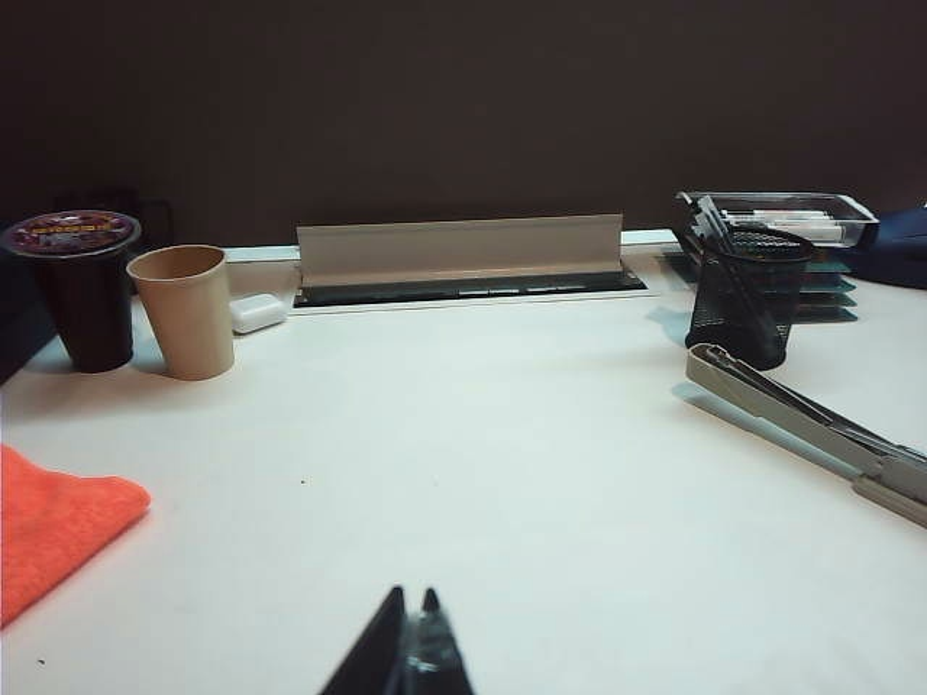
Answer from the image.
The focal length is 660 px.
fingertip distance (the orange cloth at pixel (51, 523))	14.0 inches
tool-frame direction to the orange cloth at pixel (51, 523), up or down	down
